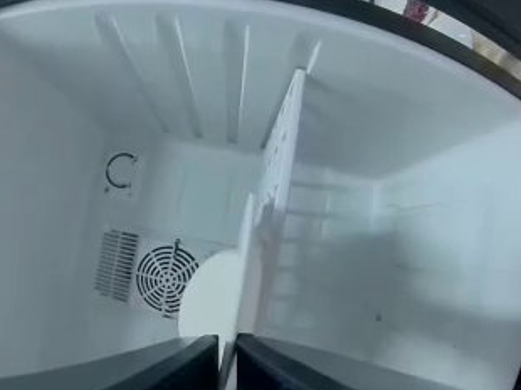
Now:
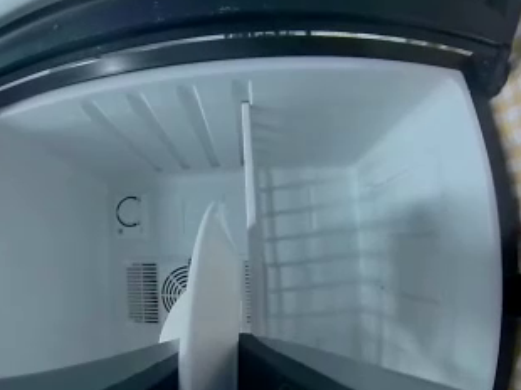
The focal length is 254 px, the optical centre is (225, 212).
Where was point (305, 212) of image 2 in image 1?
[316, 218]
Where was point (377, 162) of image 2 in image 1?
[409, 184]
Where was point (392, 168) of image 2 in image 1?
[426, 195]
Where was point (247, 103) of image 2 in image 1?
[304, 70]
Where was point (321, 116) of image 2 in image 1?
[377, 114]
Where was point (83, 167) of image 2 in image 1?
[82, 106]
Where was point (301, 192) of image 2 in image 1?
[318, 195]
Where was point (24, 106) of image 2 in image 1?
[29, 8]
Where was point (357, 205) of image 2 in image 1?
[373, 225]
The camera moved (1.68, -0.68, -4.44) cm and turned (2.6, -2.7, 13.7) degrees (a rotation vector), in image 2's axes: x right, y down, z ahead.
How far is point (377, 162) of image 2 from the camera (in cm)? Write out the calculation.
Same point in image 1: (409, 184)
Lens distortion: too large to triangulate
Depth by eye ≈ 28.4 cm
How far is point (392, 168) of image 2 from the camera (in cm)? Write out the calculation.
Same point in image 1: (426, 195)
Lens distortion: too large to triangulate
Depth by eye ≈ 25.4 cm
